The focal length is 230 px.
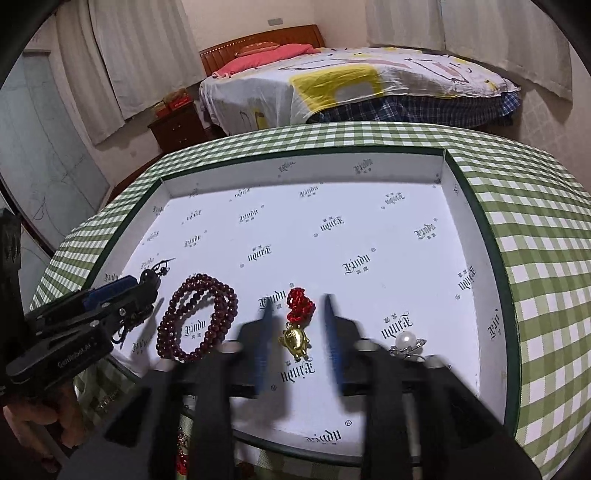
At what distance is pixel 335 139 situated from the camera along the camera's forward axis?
30.8cm

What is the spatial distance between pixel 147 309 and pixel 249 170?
166 mm

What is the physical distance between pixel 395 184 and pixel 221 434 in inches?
8.24

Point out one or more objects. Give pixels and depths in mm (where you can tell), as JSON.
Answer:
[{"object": "pearl ring", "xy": [406, 341]}, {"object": "red bead bracelet", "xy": [195, 319]}, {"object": "gold charm", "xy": [294, 339], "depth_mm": 117}]

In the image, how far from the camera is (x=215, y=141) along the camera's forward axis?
44.0 cm

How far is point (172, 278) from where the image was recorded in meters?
0.175

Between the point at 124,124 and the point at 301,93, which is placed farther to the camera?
the point at 124,124

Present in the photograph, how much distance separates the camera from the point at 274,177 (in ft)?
0.721

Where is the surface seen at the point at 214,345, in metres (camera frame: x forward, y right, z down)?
(0.125, -0.052, 0.061)

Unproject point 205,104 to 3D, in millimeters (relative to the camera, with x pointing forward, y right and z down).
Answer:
(1582, -812, -1253)

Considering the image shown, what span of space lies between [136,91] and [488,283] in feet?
8.301

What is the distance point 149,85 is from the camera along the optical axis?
1.375 metres

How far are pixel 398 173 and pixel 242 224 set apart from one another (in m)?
0.148

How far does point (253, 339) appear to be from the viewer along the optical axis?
88 millimetres

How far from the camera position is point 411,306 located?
0.118 m

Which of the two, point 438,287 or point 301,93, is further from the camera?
point 301,93

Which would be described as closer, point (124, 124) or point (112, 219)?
point (112, 219)

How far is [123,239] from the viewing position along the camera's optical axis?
0.203 metres
